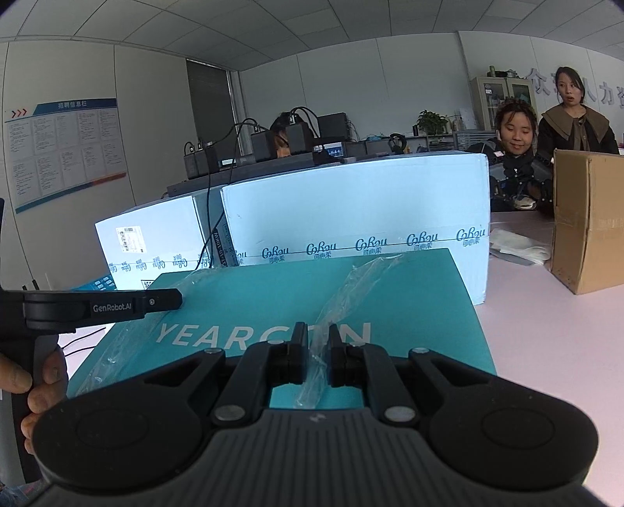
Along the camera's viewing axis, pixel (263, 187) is 19.1 in out.
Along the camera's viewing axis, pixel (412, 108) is 133.2 in out.
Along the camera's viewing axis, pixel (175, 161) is 109.1 in out.
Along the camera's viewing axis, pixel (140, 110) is 86.8 in out.
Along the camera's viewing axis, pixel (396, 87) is 131.6 in out.
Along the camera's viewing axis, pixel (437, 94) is 126.3 in out.
